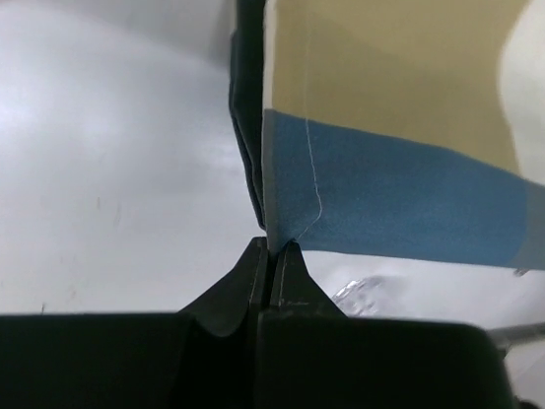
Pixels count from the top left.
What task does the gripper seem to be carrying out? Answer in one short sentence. It seems to be gripping a piece of fabric by its corner, perhaps to fold or move it.
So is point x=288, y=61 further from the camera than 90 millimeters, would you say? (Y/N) Y
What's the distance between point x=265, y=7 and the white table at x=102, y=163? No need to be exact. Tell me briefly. Around 112 millimeters.
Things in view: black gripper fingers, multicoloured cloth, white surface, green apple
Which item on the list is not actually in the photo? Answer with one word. Apple
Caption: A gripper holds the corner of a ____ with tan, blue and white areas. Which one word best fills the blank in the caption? Cloth
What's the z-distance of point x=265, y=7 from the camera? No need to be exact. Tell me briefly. I'd estimate 176 millimeters.
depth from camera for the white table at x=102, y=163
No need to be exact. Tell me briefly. It's roughly 202 millimeters from the lens.
